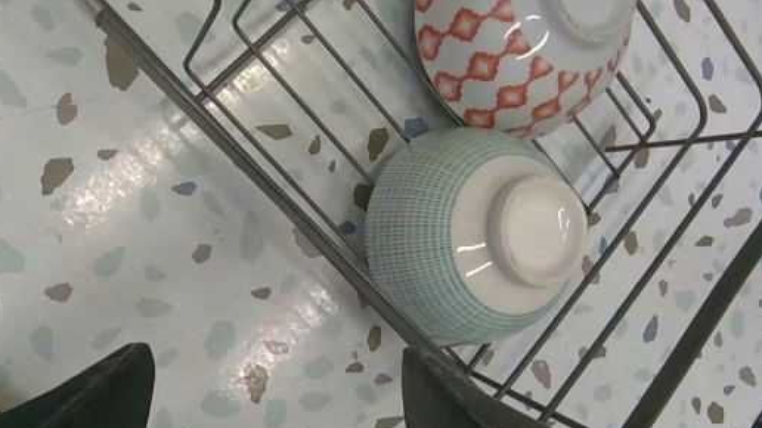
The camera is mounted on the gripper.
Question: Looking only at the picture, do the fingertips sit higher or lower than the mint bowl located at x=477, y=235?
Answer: lower

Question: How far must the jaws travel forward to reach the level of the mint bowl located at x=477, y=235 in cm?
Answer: 9.2 cm

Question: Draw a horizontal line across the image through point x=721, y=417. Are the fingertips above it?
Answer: yes

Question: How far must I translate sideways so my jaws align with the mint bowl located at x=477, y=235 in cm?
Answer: right: 8.1 cm

